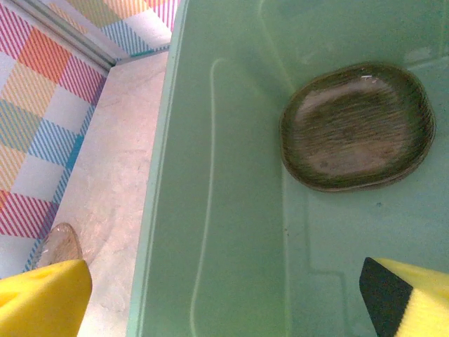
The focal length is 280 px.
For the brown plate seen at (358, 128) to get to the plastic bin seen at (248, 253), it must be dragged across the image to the left.
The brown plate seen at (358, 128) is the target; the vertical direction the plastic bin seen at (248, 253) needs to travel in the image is up.
